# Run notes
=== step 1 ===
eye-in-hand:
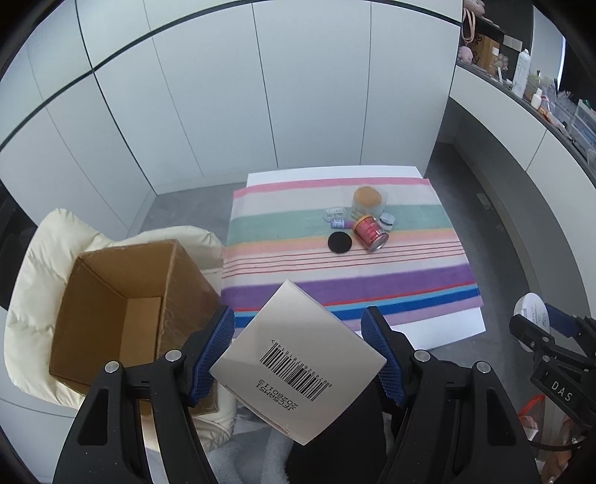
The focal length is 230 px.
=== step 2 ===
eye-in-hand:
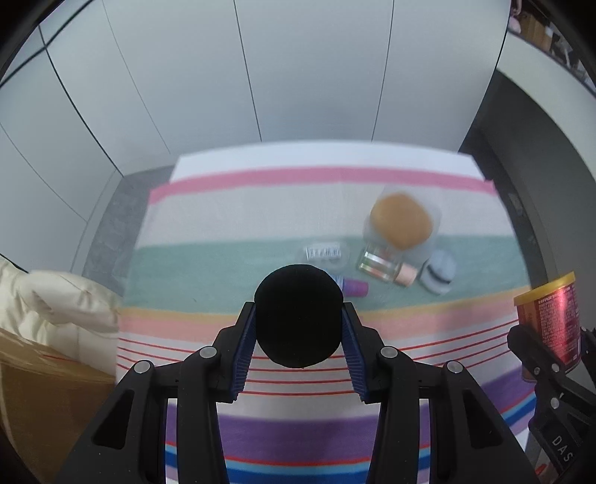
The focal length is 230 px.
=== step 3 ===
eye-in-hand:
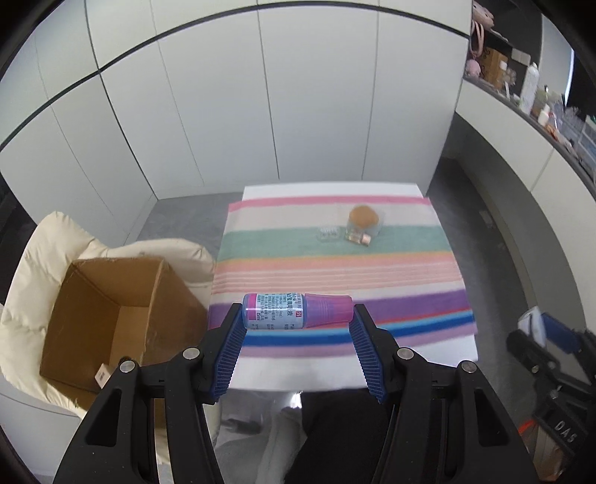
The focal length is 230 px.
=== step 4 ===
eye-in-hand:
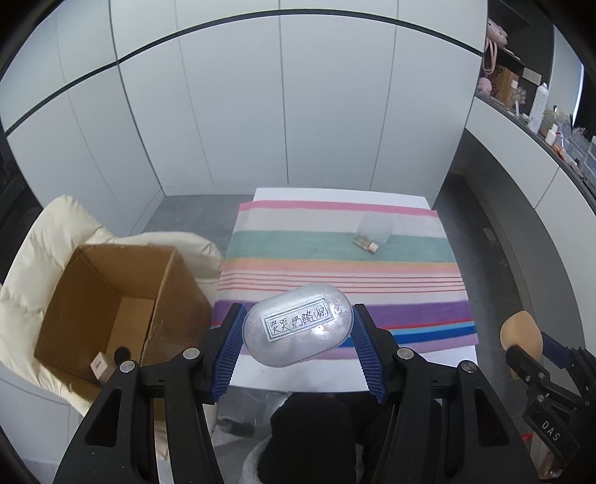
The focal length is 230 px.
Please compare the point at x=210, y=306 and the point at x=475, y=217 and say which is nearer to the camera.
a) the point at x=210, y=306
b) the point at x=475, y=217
a
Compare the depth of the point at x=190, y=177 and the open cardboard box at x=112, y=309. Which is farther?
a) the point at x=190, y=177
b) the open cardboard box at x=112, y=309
a
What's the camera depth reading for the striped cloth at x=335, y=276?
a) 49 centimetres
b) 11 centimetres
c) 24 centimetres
a
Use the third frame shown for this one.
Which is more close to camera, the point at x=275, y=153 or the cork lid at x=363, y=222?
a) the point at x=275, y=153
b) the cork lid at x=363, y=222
b
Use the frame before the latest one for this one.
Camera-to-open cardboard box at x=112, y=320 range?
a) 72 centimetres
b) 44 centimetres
b
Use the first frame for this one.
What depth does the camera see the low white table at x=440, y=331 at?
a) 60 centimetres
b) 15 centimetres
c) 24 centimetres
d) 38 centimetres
d
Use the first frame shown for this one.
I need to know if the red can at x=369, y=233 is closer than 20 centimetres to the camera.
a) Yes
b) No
b
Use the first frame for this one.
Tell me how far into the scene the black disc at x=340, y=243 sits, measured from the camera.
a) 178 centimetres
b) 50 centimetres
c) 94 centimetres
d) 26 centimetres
b
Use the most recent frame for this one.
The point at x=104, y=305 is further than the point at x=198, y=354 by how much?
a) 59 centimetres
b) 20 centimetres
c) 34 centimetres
c
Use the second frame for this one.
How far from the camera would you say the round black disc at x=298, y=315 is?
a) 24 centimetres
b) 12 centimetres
b
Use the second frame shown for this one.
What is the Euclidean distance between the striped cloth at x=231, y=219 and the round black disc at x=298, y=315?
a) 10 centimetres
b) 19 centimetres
b
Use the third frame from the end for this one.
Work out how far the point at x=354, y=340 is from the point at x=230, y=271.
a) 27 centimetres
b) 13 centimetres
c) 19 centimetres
c
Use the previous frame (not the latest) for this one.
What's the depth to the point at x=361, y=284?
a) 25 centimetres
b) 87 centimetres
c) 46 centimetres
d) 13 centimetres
c
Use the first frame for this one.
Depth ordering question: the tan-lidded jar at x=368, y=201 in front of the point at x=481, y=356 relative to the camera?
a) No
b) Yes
b
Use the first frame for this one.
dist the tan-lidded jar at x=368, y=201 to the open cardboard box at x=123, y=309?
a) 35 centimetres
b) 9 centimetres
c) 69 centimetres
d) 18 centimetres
c
